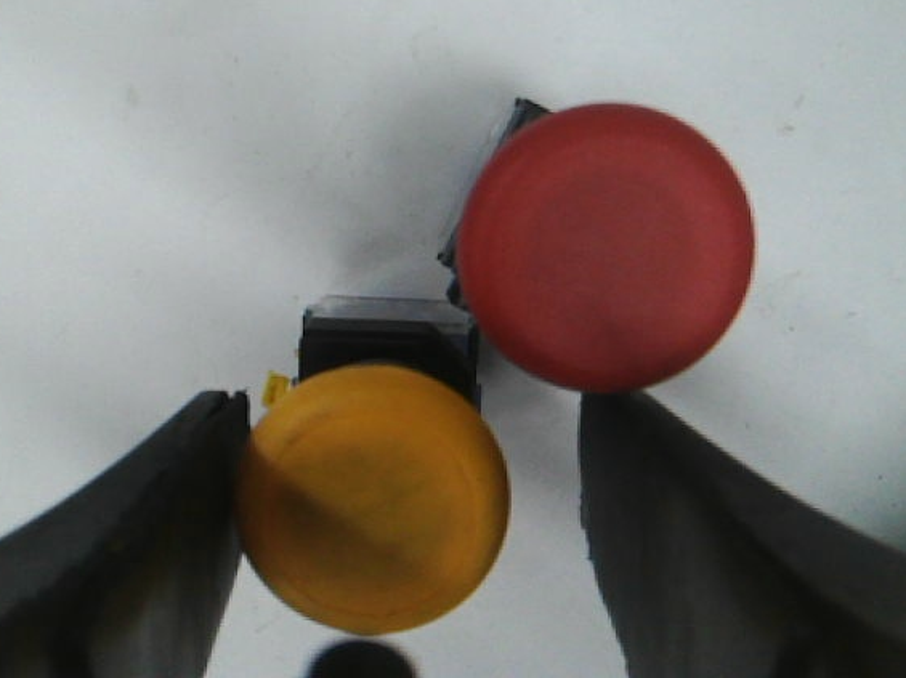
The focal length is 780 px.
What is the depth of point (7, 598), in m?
0.066
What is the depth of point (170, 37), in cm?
17.0
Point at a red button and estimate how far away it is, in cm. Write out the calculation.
Pixel: (606, 233)
Endpoints: (457, 247), (752, 247)
Apparent span = 752 - 457 = 295 px
True span ~ 3.9 cm
Depth = focal length * true span / apparent span = 780 * 3.9 / 295 = 10.3 cm
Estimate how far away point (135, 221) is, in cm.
17.7
